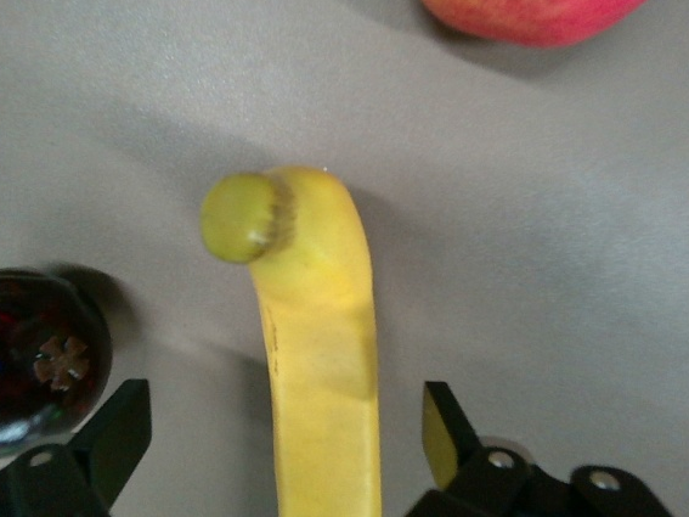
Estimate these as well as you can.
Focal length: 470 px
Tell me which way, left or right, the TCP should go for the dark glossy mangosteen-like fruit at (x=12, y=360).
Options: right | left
left
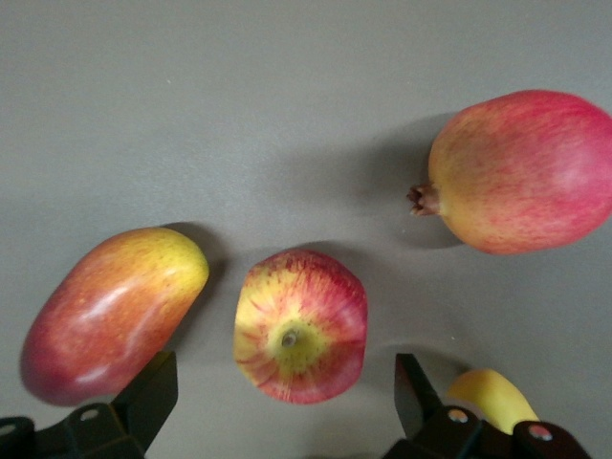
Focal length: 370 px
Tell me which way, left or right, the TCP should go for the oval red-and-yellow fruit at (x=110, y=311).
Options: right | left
left
